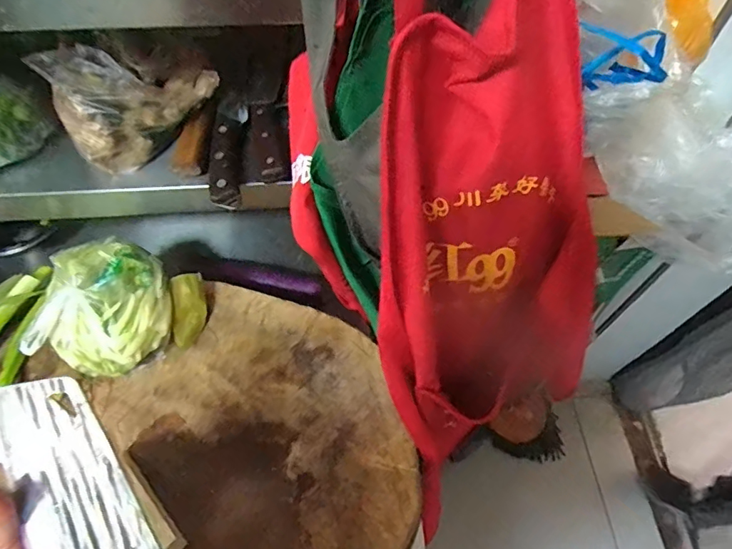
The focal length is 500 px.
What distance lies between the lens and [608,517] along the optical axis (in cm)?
124.9

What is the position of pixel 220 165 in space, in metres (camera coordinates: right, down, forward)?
(-0.160, -0.120, 0.549)

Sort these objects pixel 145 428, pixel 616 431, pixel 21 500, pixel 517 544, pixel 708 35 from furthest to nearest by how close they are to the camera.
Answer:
1. pixel 616 431
2. pixel 517 544
3. pixel 708 35
4. pixel 145 428
5. pixel 21 500

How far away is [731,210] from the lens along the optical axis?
593mm

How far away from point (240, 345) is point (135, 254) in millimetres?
154

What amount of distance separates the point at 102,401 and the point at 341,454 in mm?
267

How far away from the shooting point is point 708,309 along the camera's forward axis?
1.05 m

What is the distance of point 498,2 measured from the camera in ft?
1.08

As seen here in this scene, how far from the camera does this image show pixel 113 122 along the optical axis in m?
0.51

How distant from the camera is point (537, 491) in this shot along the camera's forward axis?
1277mm

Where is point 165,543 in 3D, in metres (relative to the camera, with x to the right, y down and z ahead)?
(-0.171, 0.231, 0.428)

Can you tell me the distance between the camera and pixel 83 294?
0.51 metres

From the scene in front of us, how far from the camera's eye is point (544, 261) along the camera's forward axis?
1.605 feet

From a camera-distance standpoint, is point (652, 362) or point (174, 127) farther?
point (652, 362)

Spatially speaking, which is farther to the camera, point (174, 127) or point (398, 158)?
point (174, 127)

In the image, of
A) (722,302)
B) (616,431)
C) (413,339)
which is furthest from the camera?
(616,431)

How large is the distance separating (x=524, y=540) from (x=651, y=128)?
3.387ft

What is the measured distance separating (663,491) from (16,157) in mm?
1556

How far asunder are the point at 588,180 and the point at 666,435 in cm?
118.4

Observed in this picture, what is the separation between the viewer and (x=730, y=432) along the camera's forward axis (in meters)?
1.40

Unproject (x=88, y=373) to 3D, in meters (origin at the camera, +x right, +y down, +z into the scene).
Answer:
(-0.298, 0.106, 0.535)

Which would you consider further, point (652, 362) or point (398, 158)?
point (652, 362)

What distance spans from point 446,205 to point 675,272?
1.04m
